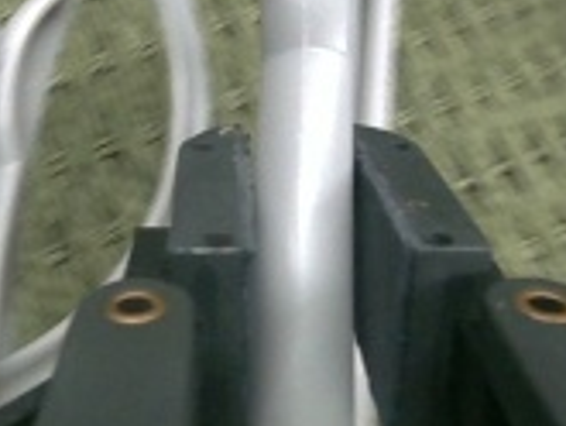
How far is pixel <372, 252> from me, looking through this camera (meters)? I'd estimate 0.090m.
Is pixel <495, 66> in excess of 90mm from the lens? yes
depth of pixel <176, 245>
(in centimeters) It's roughly 8.0cm from the lens.
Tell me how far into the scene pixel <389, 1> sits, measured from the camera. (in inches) The camera is 8.9in from pixel <389, 1>.
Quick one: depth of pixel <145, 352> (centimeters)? It's 6.7cm away.
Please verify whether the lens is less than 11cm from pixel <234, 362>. yes
